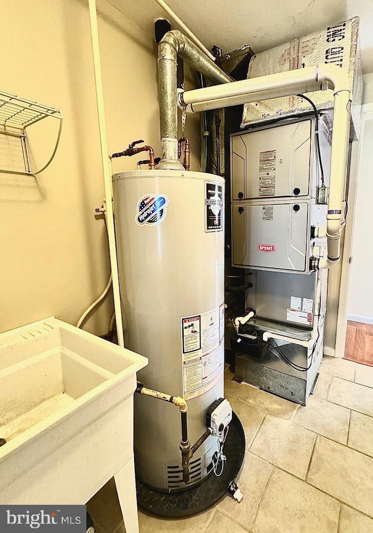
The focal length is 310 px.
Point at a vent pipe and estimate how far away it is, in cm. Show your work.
Pixel: (170, 89)
Edge pixels: (164, 168), (186, 37)
Span in the image = √((186 - 164)² + (168 - 37)²) = 133 px
Real span ≈ 63.9 cm
Distance = focal length · real span / span in the image = 310 · 63.9 / 133 = 148.9 cm
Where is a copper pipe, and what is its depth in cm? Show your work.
Pixel: (137, 150)
Edge pixels: (112, 154), (153, 155)
Span in the image = √((153 - 112)² + (155 - 154)²) = 41 px
Real span ≈ 18.7 cm
Distance = focal length · real span / span in the image = 310 · 18.7 / 41 = 141.4 cm
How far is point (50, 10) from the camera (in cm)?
134.0
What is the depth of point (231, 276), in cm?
230.9
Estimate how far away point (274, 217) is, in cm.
187.9
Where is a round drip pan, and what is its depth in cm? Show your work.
Pixel: (201, 490)
Edge pixels: (149, 514), (245, 446)
Span in the image = √((245 - 149)² + (514 - 446)²) = 118 px
Real span ≈ 56.1 cm
Distance = focal length · real span / span in the image = 310 · 56.1 / 118 = 147.4 cm
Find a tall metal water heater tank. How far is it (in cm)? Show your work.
Pixel: (171, 309)
Edge pixels: (169, 172), (176, 487)
Span in the image = √((176 - 169)² + (487 - 172)²) = 315 px
Real span ≈ 139.1 cm
Distance = focal length · real span / span in the image = 310 · 139.1 / 315 = 136.9 cm
